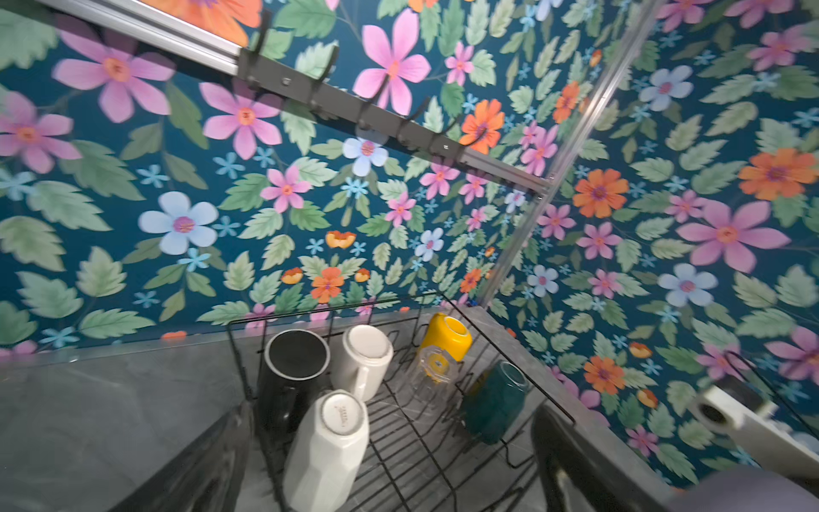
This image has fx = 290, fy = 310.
If you push the tall white mug seen at (362, 350) sideways from its right side, as seen from the camera, does it move toward the gripper or away from the gripper? away from the gripper
If the black mug seen at (294, 358) were slid right in the camera's view with the gripper held still, would the two get closer? yes
If crop_x is updated from the black mug seen at (294, 358)'s center x to the yellow mug seen at (448, 335)'s center x, does the crop move toward the right or left? right
